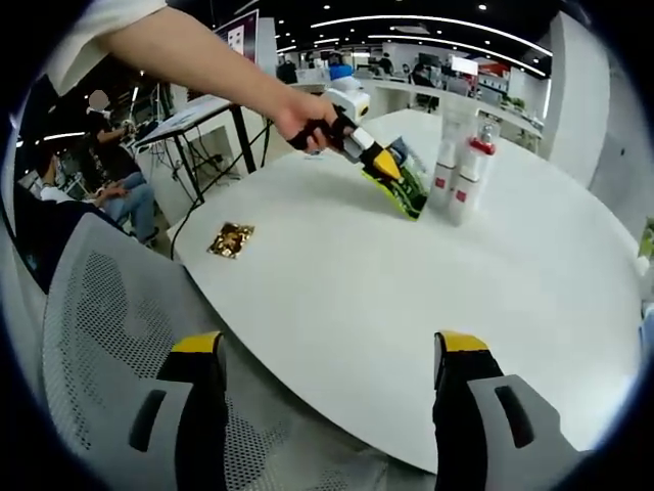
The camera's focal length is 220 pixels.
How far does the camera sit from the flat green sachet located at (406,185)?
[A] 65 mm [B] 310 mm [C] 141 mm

B

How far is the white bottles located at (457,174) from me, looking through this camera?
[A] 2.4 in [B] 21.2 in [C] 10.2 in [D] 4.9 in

C

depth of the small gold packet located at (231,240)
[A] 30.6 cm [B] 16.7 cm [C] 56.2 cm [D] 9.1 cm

A

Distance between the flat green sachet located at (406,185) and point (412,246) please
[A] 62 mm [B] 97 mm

B

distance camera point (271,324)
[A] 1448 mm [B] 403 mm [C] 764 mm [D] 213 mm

D

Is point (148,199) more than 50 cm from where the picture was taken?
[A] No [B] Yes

B

